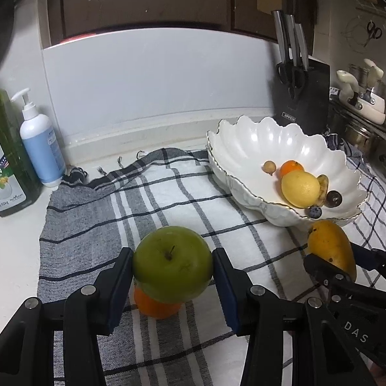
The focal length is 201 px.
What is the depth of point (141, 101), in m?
0.358
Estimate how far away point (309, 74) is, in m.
0.282
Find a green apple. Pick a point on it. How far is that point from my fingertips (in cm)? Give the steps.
Where the fingertips would meet: at (171, 253), depth ≈ 13.1 cm
Green apple: at (172, 264), depth ≈ 10.0 cm
Ahead = object depth - fingertip depth = 10.0 - 13.1 = -3.1 cm
Right of the fingertips ≈ 0.0 cm
Down from the fingertips ≈ -0.2 cm
Straight-line distance = √(ahead² + right² + down²) = √((-3.1)² + 0.0² + (-0.2)²) = 3.1 cm
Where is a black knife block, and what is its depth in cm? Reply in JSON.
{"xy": [302, 94], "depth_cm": 33.1}
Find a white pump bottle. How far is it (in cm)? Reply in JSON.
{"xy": [39, 143], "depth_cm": 26.5}
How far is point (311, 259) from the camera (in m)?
0.141
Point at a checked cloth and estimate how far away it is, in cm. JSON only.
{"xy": [162, 195], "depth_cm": 30.5}
